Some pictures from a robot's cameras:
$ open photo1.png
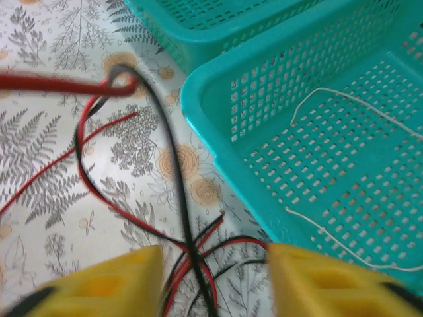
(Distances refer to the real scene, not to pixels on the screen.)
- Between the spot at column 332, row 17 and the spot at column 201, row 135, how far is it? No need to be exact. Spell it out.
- Seventeen centimetres
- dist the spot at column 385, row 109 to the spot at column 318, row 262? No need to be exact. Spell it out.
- Thirty centimetres
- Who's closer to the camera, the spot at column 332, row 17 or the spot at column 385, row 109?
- The spot at column 332, row 17
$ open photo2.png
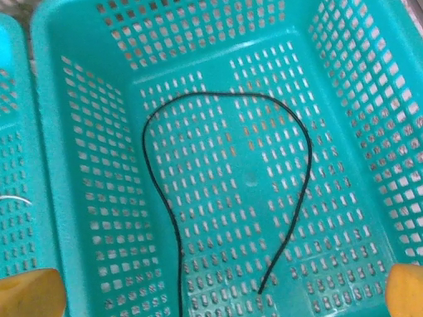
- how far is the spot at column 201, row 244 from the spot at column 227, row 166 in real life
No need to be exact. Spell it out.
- Eight centimetres
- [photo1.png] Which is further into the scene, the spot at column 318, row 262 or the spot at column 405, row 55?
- The spot at column 405, row 55
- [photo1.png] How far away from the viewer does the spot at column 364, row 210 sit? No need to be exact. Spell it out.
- Twenty-five centimetres
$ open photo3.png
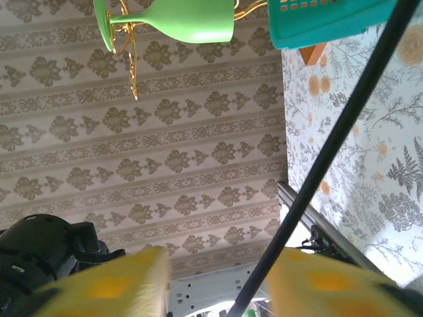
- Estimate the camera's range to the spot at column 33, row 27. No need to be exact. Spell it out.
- Fifty-eight centimetres
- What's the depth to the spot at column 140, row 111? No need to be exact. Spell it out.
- Sixty-eight centimetres
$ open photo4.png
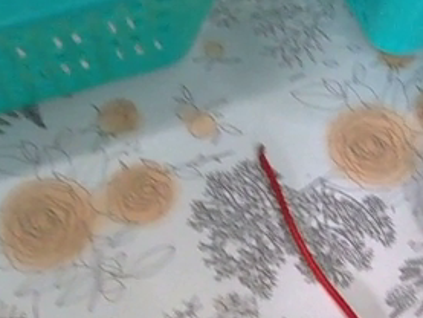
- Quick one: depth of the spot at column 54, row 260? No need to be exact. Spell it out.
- Twenty-five centimetres
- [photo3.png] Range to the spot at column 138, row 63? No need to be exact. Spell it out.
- Sixty-four centimetres
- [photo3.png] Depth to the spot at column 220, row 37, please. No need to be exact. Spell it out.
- Thirty-five centimetres
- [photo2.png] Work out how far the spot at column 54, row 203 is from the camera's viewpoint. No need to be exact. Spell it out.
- Twenty-one centimetres
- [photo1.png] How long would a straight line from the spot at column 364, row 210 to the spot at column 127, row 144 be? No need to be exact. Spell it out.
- Twenty-five centimetres
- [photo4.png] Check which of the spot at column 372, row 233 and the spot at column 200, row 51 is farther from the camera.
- The spot at column 200, row 51
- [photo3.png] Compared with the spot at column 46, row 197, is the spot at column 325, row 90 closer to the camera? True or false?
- True
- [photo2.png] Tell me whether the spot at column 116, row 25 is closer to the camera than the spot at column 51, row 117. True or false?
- False
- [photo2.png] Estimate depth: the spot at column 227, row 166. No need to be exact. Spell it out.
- Thirty-one centimetres
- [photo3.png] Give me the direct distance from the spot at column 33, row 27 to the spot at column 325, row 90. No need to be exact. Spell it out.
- Sixty-five centimetres
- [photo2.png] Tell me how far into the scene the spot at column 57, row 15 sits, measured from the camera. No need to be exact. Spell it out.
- Twenty-six centimetres
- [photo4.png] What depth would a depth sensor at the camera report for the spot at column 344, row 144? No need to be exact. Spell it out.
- Twenty-seven centimetres
